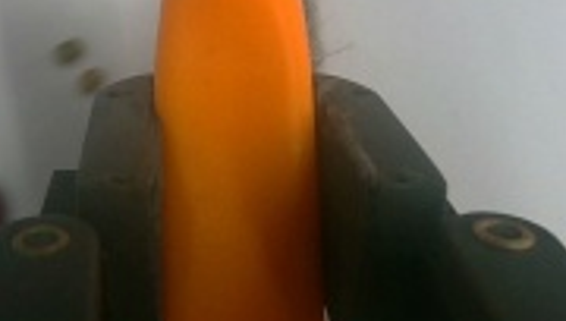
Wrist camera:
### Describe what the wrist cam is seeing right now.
A smooth orange object runs up from the bottom of the frame between two dark gripper jaws. The background is a plain pale grey-white surface, with two small blurry brownish spots at the upper left. The image is soft and a bit blurry overall.

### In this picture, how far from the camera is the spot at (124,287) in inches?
Around 2.9 inches

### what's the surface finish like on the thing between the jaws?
Smooth and plain

